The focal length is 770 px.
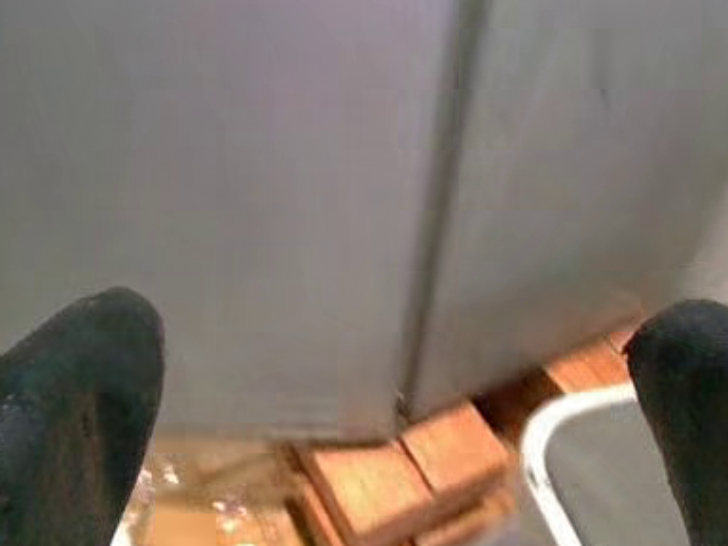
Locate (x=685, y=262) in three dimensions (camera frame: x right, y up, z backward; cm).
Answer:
(37.5, 1.1, -90.1)

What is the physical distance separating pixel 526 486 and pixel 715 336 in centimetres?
49.1

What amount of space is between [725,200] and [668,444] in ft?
2.77

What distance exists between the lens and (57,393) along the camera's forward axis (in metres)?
0.07

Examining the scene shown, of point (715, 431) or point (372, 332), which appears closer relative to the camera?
point (715, 431)

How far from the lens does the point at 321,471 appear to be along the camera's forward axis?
78.0cm

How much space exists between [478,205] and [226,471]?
0.56 m

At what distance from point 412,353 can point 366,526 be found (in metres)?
0.18

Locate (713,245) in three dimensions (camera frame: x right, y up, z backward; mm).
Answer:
(406, 31, -895)

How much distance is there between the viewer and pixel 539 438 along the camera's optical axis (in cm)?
57.3

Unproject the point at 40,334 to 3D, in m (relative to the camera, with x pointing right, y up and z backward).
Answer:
(-0.036, -0.007, -0.082)

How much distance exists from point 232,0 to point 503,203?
0.27 metres

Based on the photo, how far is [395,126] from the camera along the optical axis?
1.675ft

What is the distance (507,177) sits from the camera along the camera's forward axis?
23.06 inches

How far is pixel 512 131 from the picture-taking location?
0.55 metres

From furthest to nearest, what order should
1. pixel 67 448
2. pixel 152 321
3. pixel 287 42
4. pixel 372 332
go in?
1. pixel 372 332
2. pixel 287 42
3. pixel 152 321
4. pixel 67 448

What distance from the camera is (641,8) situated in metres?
0.54

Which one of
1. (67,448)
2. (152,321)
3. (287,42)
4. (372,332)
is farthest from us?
(372,332)

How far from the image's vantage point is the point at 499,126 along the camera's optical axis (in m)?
0.54

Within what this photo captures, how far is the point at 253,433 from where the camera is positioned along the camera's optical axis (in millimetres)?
762

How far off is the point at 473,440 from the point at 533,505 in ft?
0.90
